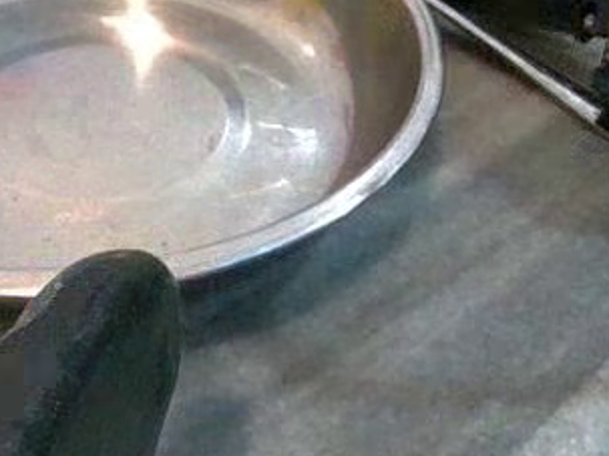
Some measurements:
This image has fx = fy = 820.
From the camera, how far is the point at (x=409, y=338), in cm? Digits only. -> 16.0
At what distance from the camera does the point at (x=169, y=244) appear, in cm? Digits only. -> 16.9
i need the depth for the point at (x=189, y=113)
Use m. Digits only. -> 0.200
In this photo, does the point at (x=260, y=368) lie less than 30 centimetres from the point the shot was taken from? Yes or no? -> Yes.
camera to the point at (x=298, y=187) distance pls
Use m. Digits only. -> 0.180
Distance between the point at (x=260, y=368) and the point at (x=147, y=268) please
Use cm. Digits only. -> 6.2
